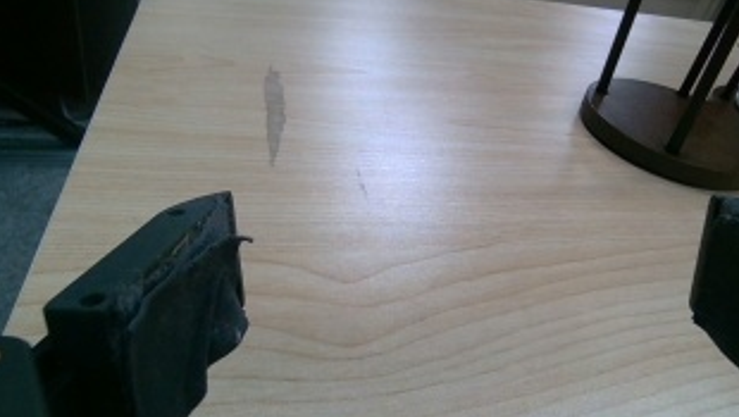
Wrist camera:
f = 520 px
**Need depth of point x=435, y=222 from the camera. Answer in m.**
About 0.201 m

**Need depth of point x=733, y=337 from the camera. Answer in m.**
About 0.084 m

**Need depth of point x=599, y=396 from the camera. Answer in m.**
About 0.147 m

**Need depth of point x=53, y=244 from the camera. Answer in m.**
About 0.169 m

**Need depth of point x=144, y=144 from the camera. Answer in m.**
About 0.217 m

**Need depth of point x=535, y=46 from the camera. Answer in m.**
About 0.383 m

